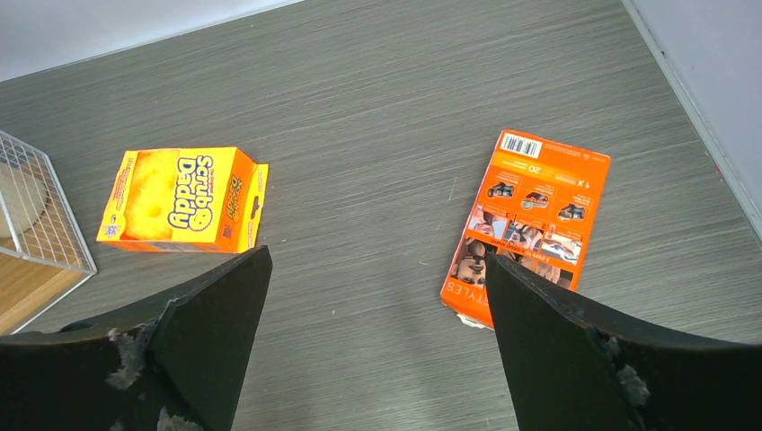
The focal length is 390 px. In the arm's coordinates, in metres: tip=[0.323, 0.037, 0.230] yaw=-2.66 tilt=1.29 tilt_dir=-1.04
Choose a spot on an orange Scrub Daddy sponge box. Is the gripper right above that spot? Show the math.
Orange Scrub Daddy sponge box: at (183, 206)
Where the gripper would land: (425, 328)
Offset right in the image ≈ -0.229 m
Offset up in the image ≈ 0.115 m
Image right, in the arm's axes = (cos(yaw), sin(yaw)) = (cos(-2.66), sin(-2.66)) = (-0.886, -0.463)
Image up, in the arm's axes = (-sin(yaw), cos(yaw)) = (0.463, -0.886)
Move = offset right × image right + offset up × image up = -0.229 × (-0.886, -0.463) + 0.115 × (0.463, -0.886) = (0.256, 0.004) m
Target = tip + move = (0.323, 0.037) + (0.256, 0.004) = (0.579, 0.041) m
Length of the move = √(0.256² + 0.004²) = 0.256 m
Lined up (within 0.02 m)? 0.256 ≥ 0.02, so no
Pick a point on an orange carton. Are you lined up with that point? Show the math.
Orange carton: at (541, 190)
Where the gripper would land: (425, 328)
Offset right in the image ≈ 0.112 m
Offset up in the image ≈ 0.114 m
Image right, in the arm's axes = (cos(yaw), sin(yaw)) = (cos(-2.66), sin(-2.66)) = (-0.886, -0.463)
Image up, in the arm's axes = (-sin(yaw), cos(yaw)) = (0.463, -0.886)
Move = offset right × image right + offset up × image up = 0.112 × (-0.886, -0.463) + 0.114 × (0.463, -0.886) = (-0.046, -0.153) m
Target = tip + move = (0.323, 0.037) + (-0.046, -0.153) = (0.277, -0.116) m
Length of the move = √((-0.046)² + (-0.153)²) = 0.160 m
Lined up (within 0.02 m)? 0.160 ≥ 0.02, so no
